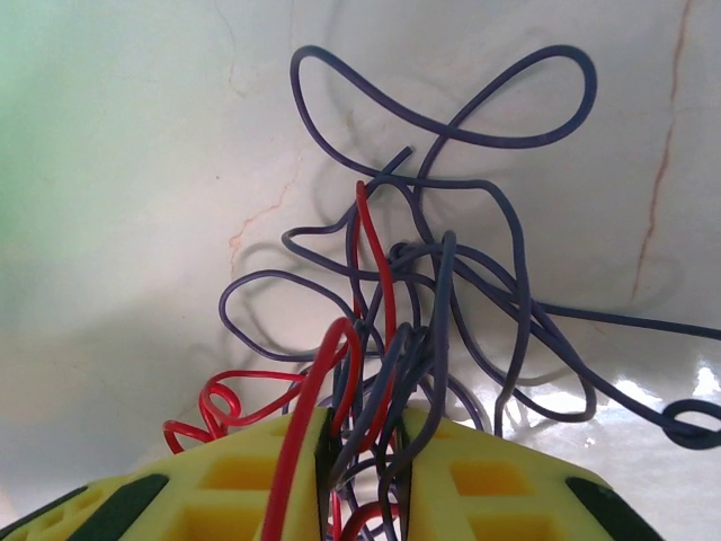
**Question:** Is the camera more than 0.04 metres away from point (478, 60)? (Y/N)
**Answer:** Y

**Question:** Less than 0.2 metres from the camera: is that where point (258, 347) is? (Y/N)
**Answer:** Y

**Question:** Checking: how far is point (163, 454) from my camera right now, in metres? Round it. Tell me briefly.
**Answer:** Approximately 0.18 metres.

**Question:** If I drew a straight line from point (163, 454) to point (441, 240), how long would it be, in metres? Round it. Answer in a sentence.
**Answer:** I'd say 0.15 metres.

